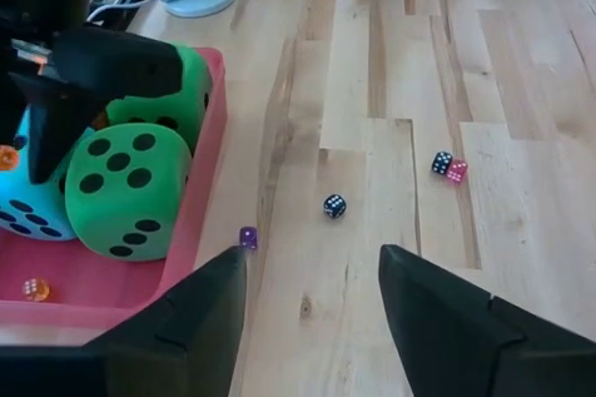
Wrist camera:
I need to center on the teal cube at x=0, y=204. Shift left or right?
Left.
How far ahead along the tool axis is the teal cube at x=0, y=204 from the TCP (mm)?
174 mm.
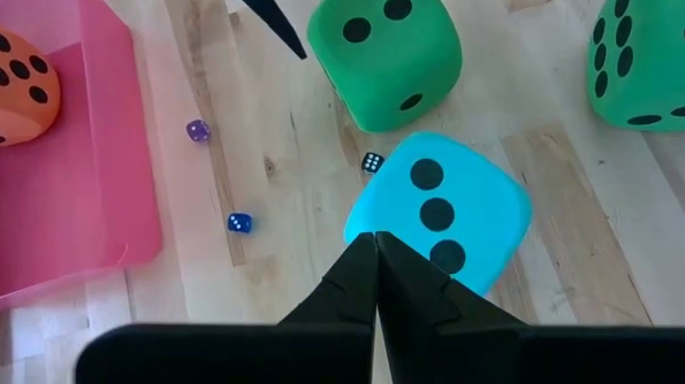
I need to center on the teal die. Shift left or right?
Right.
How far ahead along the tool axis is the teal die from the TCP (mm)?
74 mm.
